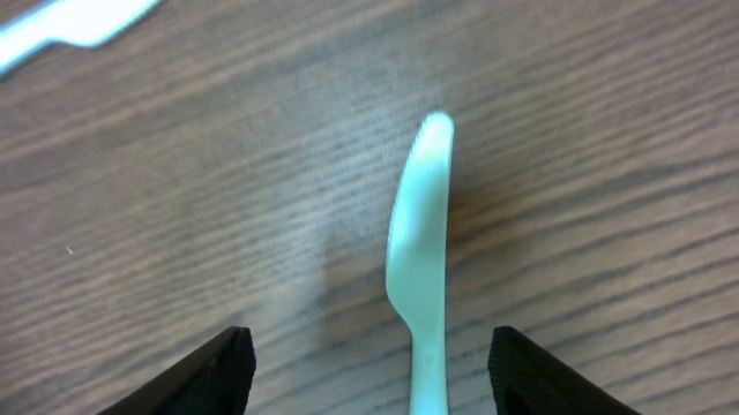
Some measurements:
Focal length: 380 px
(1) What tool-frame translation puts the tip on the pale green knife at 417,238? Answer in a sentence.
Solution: The fingertips will meet the pale green knife at 417,238 after a gripper-frame move of 1.9 cm to the right, 0.1 cm up and 5.3 cm forward.
